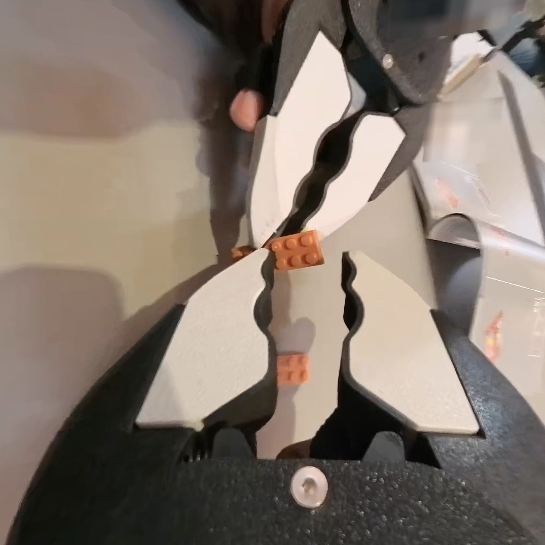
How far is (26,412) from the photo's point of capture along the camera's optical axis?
130mm

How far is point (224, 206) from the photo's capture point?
195mm

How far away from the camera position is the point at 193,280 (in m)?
0.172

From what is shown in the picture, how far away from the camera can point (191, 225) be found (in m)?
0.183

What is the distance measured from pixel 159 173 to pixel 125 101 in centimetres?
4.8

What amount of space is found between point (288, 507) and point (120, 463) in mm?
32

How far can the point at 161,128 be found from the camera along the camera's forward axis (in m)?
0.195

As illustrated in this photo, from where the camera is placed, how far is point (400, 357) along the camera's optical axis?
0.075m

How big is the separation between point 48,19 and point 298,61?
15.9 cm

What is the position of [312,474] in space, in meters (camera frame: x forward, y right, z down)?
(0.052, 0.007, 0.034)

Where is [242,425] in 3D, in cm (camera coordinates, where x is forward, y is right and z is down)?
(7.3, -0.6, 3.6)

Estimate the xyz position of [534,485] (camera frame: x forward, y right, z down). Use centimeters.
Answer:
(4.9, 4.7, 3.8)

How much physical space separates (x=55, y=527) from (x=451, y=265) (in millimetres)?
305

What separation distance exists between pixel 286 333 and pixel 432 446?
0.129 meters

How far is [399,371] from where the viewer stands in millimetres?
71

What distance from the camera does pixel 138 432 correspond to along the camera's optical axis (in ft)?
0.213

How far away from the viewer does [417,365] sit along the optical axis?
0.237 feet

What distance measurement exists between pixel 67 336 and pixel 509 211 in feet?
1.524
